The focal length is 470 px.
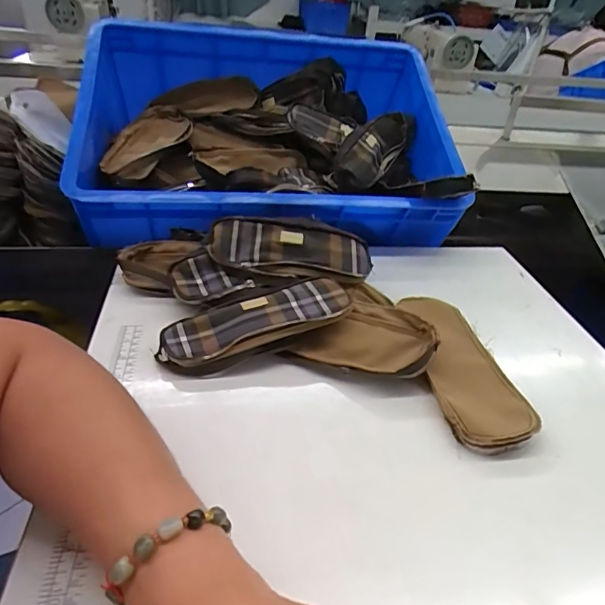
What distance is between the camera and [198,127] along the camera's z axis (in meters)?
0.739

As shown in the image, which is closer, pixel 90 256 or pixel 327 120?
pixel 90 256

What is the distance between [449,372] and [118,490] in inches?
11.86

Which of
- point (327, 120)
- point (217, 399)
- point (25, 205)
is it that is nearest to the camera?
point (217, 399)

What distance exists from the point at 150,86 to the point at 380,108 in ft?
1.372

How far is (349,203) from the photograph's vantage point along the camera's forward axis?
59.9 centimetres

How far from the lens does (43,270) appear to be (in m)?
0.609

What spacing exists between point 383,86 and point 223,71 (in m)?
0.273

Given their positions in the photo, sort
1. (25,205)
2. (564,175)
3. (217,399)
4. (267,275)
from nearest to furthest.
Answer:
(217,399)
(267,275)
(25,205)
(564,175)

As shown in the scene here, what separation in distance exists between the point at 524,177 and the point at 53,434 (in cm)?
101.0

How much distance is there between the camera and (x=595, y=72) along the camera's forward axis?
1530mm

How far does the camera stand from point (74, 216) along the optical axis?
610 mm

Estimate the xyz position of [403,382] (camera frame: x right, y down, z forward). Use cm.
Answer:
(9.3, 7.4, 43.1)

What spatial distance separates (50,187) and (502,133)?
2.884ft

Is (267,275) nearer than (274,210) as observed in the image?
Yes

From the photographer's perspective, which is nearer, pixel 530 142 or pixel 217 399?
pixel 217 399

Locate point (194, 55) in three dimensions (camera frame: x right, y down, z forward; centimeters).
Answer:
(-17.8, -40.4, 76.5)

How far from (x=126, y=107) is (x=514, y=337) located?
81.9 centimetres

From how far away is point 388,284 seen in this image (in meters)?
0.583

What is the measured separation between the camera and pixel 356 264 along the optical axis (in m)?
0.520

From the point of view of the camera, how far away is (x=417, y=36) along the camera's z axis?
183.6cm

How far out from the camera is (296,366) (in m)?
0.441

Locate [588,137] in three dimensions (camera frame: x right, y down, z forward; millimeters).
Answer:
(648, -375, 1059)
